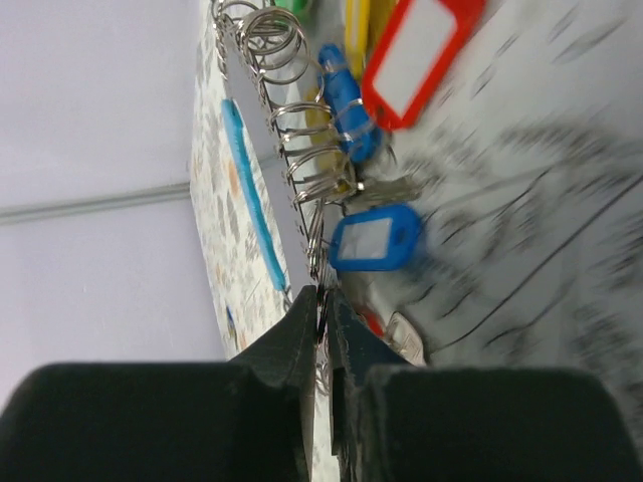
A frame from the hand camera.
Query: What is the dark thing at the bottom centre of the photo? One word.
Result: Gripper
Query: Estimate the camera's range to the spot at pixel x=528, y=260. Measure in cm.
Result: 8.8cm.
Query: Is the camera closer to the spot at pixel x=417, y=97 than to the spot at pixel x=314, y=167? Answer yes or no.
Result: yes
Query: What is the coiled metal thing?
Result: It is a wire spiral, like a notebook's binding.
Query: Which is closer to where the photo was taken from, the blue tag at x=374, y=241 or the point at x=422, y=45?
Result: The point at x=422, y=45 is the nearer one.
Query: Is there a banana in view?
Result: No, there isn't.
